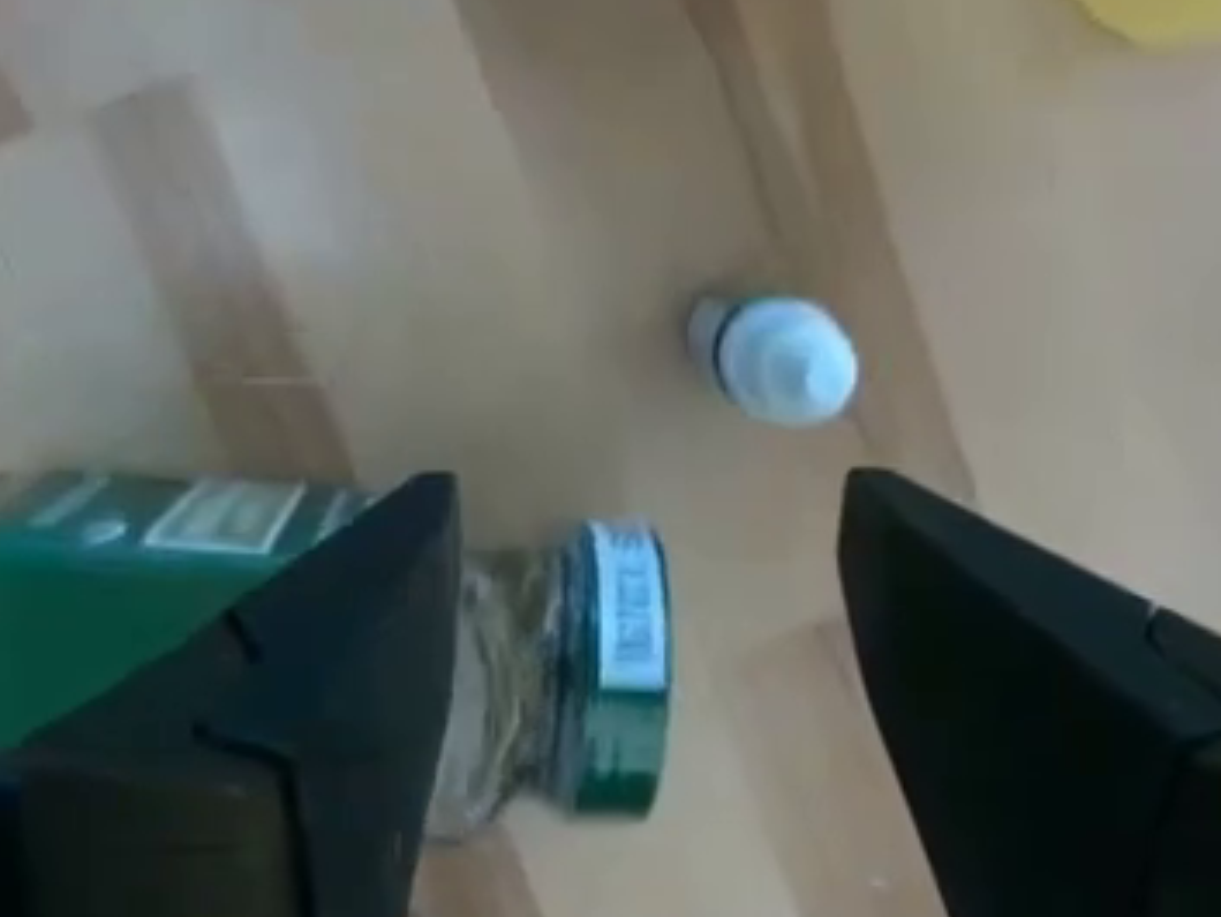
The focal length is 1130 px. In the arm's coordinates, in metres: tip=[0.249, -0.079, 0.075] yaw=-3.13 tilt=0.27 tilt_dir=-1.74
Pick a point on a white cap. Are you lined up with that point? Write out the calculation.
White cap: pixel (786, 358)
Where the gripper would land: (601, 406)
Offset right in the picture ~ 0.021 m
Offset up in the picture ~ 0.012 m
Picture right, in the arm's axes = (cos(yaw), sin(yaw)) = (cos(-3.13), sin(-3.13)) = (-1.000, -0.012)
Picture up, in the arm's axes = (-sin(yaw), cos(yaw)) = (0.012, -1.000)
Move = offset right * picture right + offset up * picture up = 0.021 * (-1.000, -0.012) + 0.012 * (0.012, -1.000) = (-0.021, -0.012) m
Target = tip + move = (0.249, -0.079) + (-0.021, -0.012) = (0.228, -0.091) m
Distance to move = sqrt((-0.021)**2 + (-0.012)**2) = 0.024 m
Lined up (within 0.02 m)? 0.024 >= 0.02, so no
